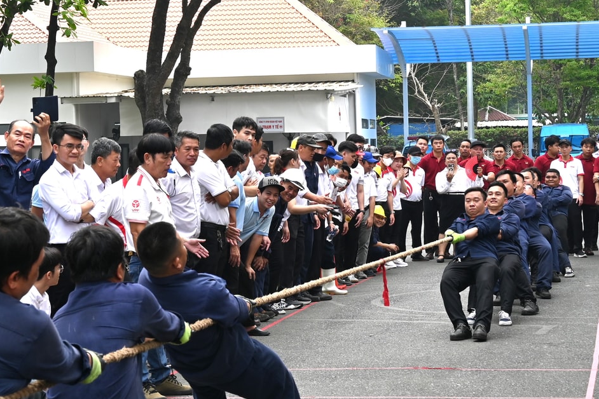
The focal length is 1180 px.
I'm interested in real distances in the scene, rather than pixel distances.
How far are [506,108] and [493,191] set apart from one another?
46320mm

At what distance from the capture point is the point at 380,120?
143ft

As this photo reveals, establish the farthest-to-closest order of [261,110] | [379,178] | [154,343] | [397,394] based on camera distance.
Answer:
1. [261,110]
2. [379,178]
3. [397,394]
4. [154,343]

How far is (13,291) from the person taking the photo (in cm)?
422

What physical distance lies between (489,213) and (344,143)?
14.9 ft

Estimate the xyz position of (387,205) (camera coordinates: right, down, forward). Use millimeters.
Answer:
(1398, 90, 19046)

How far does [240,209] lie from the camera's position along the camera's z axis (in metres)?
11.7

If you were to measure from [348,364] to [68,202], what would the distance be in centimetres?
268

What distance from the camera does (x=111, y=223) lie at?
29.4ft

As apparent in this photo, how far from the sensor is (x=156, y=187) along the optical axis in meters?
9.09

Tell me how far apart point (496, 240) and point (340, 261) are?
4831mm

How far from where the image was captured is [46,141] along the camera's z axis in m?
9.95

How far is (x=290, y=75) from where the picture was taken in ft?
98.4

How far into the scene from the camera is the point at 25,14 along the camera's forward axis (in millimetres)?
28891

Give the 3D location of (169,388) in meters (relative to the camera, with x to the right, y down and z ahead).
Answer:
(-0.94, 1.36, 8.52)

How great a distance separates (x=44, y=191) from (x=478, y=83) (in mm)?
39330

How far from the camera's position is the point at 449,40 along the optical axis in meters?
27.7

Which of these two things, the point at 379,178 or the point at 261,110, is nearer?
the point at 379,178

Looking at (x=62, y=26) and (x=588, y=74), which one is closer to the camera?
(x=62, y=26)

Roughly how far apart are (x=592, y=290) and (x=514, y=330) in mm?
3557

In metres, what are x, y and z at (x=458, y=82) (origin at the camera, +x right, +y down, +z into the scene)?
(6.06, -4.51, 45.59)

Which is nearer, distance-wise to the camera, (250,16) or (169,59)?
(169,59)

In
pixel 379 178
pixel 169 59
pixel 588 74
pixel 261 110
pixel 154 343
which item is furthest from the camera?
pixel 588 74
